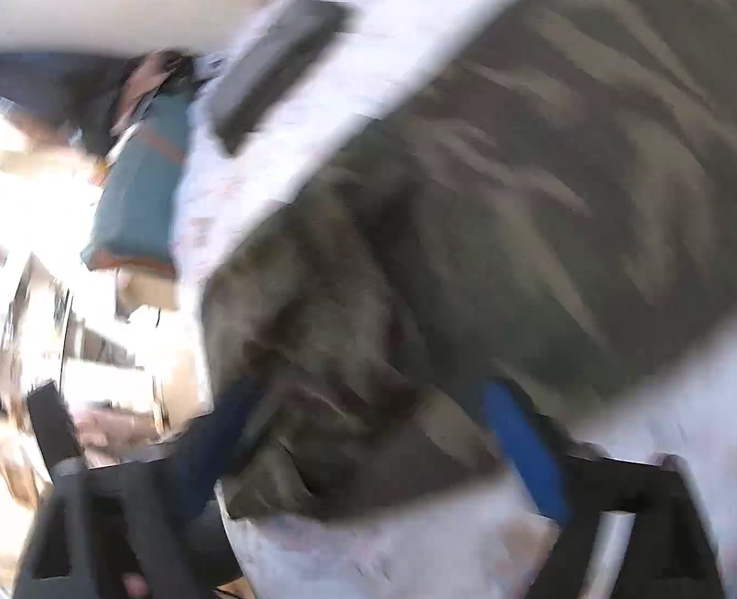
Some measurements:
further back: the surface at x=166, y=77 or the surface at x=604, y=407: The surface at x=166, y=77
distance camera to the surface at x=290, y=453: 22.2 cm
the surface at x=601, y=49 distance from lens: 13.6 cm
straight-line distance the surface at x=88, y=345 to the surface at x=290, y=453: 280.4 cm
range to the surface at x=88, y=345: 198.0 cm
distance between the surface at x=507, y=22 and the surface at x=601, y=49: 8.9 cm
